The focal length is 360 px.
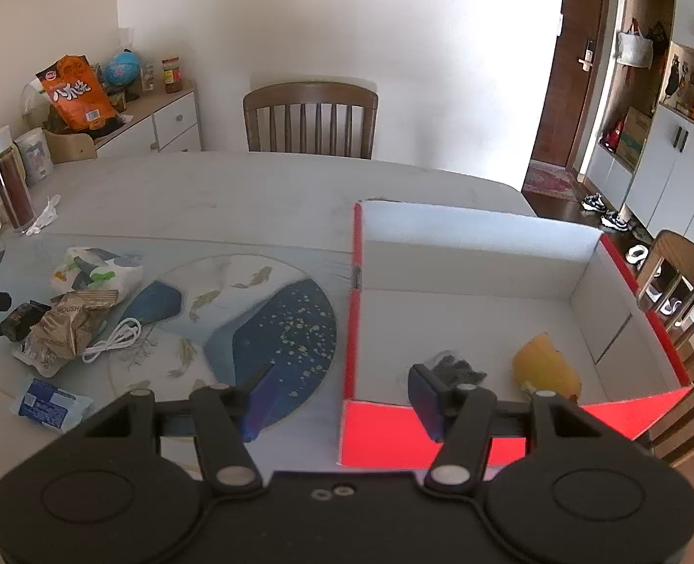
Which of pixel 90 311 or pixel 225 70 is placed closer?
pixel 90 311

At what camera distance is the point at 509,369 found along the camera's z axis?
1.062 feet

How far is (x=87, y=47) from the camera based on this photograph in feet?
2.784

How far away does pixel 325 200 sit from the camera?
549mm

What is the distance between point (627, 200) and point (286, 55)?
2369 mm

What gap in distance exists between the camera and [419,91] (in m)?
1.133

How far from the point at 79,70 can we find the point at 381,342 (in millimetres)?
906

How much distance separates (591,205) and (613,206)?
0.712 ft

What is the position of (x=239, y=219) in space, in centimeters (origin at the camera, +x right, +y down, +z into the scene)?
(-15.4, -8.9, 50.2)

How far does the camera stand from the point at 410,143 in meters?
1.271

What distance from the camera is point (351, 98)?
1107 mm

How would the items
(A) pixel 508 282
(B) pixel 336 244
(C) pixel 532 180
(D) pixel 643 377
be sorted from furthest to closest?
(C) pixel 532 180, (B) pixel 336 244, (A) pixel 508 282, (D) pixel 643 377

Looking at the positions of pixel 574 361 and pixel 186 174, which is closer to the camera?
pixel 574 361

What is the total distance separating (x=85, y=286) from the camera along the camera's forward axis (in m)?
0.357

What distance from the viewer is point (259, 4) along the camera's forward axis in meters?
0.956

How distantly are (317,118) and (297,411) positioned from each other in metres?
1.135

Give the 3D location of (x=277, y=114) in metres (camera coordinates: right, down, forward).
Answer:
(-0.244, -0.585, 1.162)

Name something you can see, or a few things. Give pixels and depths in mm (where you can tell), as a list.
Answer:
- red box (382, 434): 206 mm
- white pack (96, 273): 341 mm
- white cable (114, 341)
- blue-white packet (50, 402): 246 mm
- brown bag (72, 324): 278 mm
